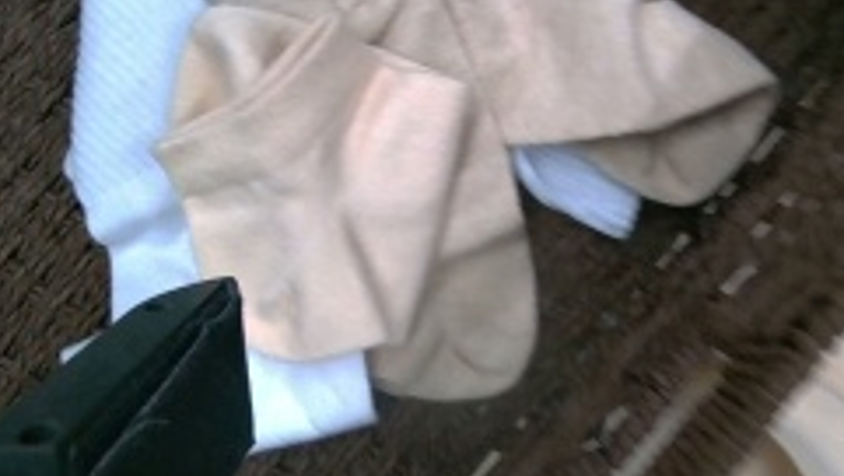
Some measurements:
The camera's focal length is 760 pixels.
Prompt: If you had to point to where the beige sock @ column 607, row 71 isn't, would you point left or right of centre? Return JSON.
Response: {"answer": "left"}

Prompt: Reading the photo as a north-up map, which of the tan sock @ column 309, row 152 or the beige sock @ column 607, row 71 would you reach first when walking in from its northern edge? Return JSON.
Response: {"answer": "the beige sock"}

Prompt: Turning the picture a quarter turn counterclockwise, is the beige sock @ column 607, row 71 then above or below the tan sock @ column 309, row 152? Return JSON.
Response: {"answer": "above"}

